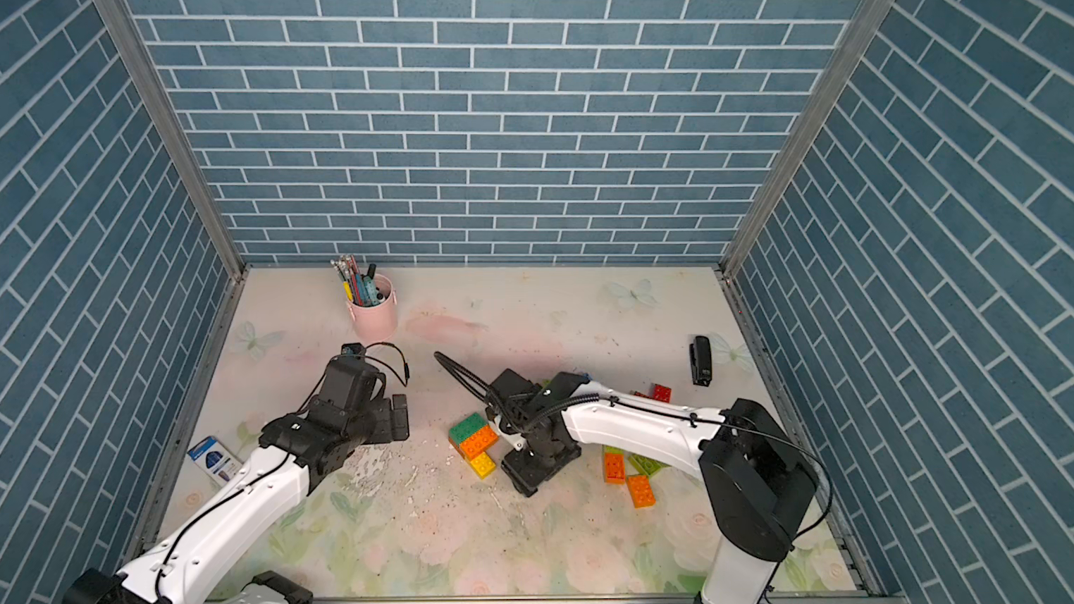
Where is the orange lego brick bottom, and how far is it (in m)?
(642, 494), 0.873 m
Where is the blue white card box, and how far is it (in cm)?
(199, 449), 92.3 cm
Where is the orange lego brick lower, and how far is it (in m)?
(614, 468), 0.908 m
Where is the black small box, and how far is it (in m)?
(698, 354), 1.044 m
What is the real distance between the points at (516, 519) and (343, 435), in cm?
38.6
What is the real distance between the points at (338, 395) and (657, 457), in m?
0.371
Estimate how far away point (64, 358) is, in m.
0.727
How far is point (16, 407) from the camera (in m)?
0.654
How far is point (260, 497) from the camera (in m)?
0.508
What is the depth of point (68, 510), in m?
0.740
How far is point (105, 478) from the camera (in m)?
0.817
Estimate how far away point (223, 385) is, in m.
1.033
